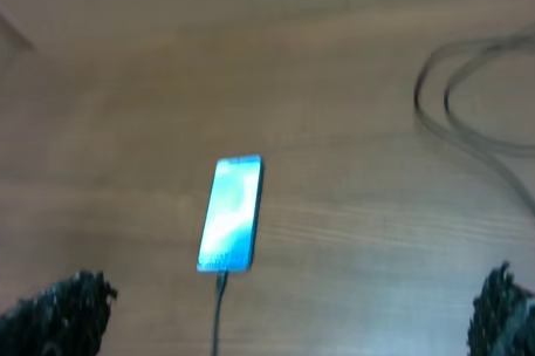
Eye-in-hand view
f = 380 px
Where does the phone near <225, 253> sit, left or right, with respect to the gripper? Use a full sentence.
Aligning the TCP with the phone near <225, 253> requires a shift to the left.
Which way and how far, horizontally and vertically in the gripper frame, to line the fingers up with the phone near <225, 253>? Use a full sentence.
Aligning the claw with the phone near <225, 253> in the tool frame takes 3.6 in left and 9.6 in down.
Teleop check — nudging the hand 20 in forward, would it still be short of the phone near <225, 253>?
No
